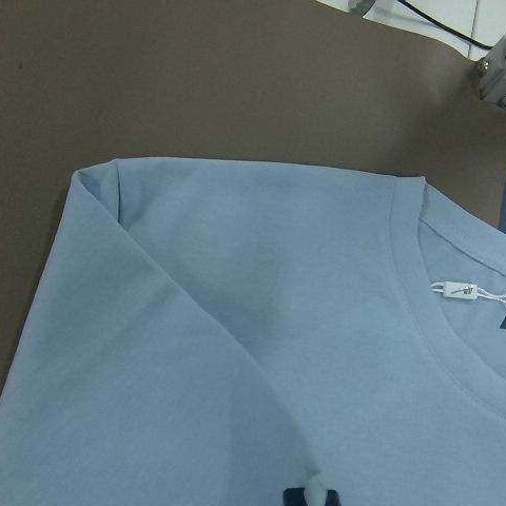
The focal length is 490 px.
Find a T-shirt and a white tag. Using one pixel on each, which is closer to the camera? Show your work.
T-shirt: at (239, 337), depth ≈ 23.1 cm
White tag: at (455, 290), depth ≈ 26.2 cm
Depths: 23.1 < 26.2
Closer to the camera: T-shirt
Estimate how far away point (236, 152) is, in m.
0.261
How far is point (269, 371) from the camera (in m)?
0.228
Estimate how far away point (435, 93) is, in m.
0.302
